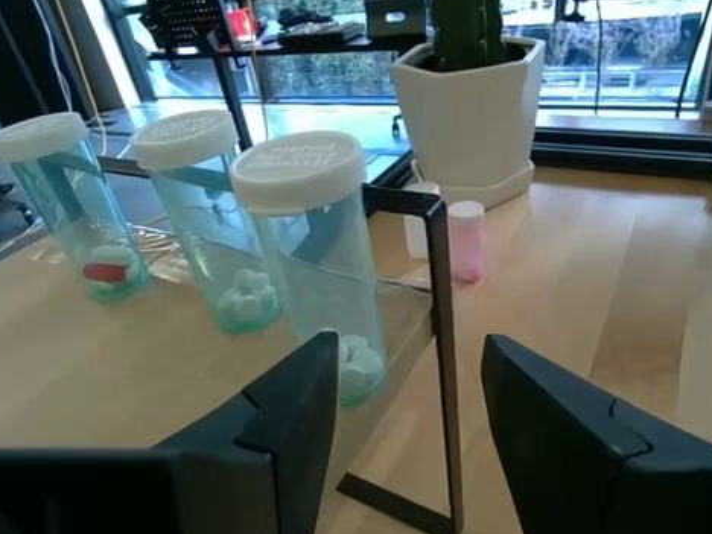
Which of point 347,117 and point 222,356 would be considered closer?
point 222,356

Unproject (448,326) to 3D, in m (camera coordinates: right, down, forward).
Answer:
(0.030, 0.019, 0.158)

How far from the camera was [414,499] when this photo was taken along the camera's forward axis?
25.3cm

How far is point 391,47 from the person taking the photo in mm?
1785

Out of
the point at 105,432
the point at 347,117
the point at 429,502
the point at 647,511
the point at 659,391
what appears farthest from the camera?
the point at 347,117

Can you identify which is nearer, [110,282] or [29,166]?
[29,166]

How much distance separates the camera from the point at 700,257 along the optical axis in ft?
1.243

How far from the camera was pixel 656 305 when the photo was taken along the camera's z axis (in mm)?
343

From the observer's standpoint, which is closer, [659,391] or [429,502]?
[429,502]

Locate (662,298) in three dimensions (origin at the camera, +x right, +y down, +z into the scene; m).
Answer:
(0.221, 0.023, 0.347)

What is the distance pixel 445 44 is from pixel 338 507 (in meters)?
0.401

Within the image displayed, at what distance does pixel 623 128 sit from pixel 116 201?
0.583 metres

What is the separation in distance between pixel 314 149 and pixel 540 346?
274 mm

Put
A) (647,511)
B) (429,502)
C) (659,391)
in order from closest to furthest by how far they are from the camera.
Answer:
(647,511) < (429,502) < (659,391)

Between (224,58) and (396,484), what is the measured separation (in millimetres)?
2568

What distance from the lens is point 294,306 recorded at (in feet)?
0.399

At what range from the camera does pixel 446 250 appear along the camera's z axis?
144 millimetres

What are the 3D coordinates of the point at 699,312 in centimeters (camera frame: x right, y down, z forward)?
(23.6, 3.1, 32.9)

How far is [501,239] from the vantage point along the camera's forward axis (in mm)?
446

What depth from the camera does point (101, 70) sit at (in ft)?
12.677

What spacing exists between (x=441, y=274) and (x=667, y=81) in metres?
3.337

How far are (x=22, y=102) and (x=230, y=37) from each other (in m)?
2.298

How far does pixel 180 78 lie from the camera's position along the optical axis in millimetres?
4139
